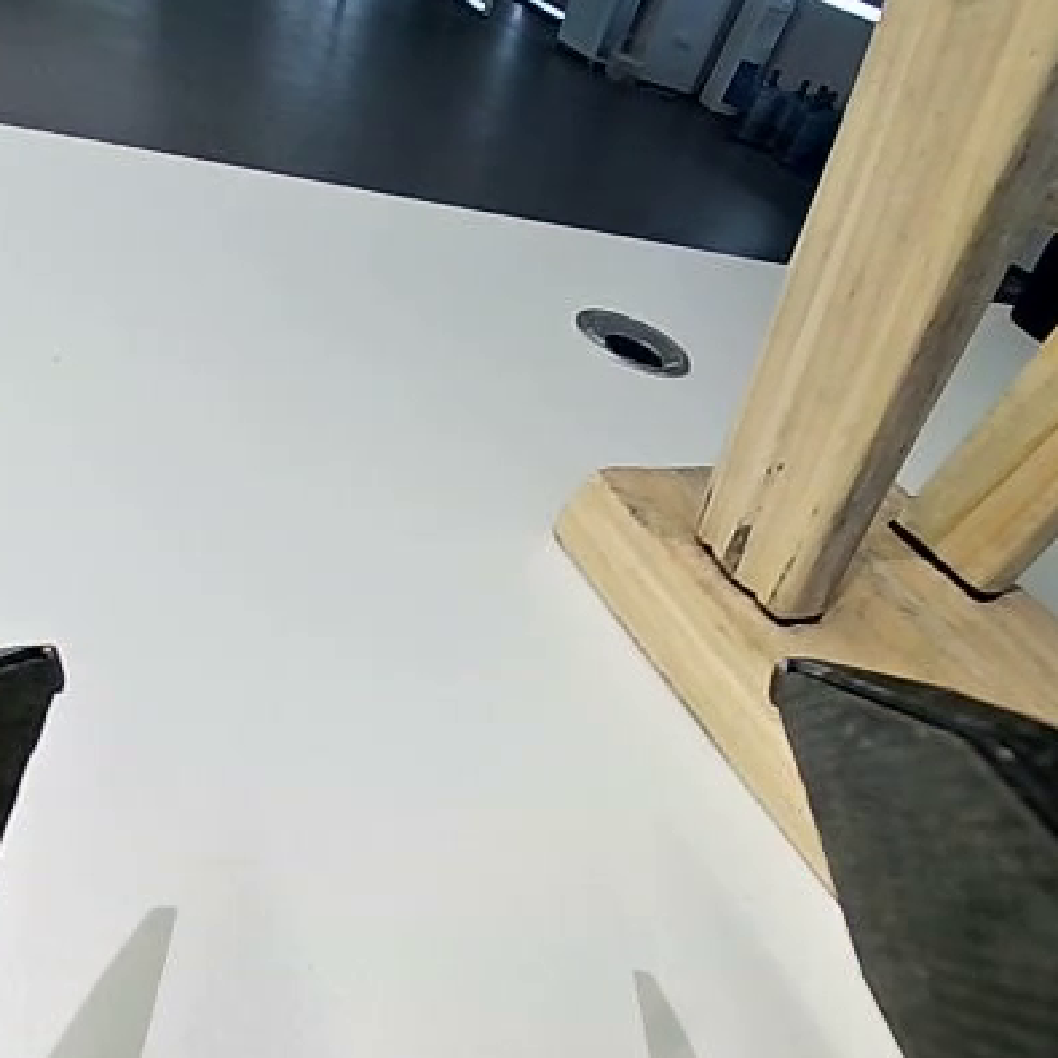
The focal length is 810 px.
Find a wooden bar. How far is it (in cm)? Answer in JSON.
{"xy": [987, 57], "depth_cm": 14.8}
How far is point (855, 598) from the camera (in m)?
0.240
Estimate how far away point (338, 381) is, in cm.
27.2
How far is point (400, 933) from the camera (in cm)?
14.6
